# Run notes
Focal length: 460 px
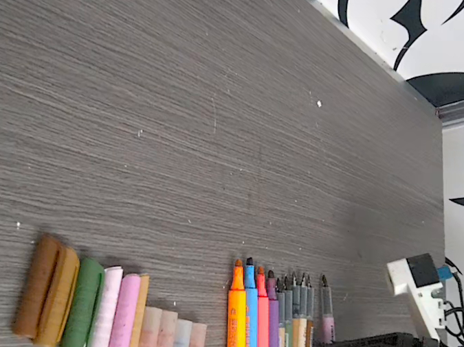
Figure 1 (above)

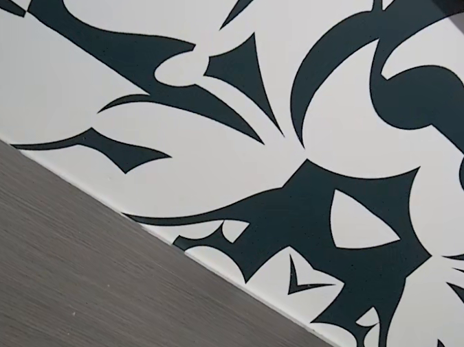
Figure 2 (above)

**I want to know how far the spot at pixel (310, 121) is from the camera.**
546 millimetres

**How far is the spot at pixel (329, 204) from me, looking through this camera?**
595 millimetres

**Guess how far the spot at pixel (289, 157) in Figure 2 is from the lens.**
565 millimetres

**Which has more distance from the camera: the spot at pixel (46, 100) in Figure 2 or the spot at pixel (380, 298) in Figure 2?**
the spot at pixel (380, 298) in Figure 2

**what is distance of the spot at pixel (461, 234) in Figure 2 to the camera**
620 millimetres

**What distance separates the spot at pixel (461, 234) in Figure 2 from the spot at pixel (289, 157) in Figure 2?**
261 millimetres

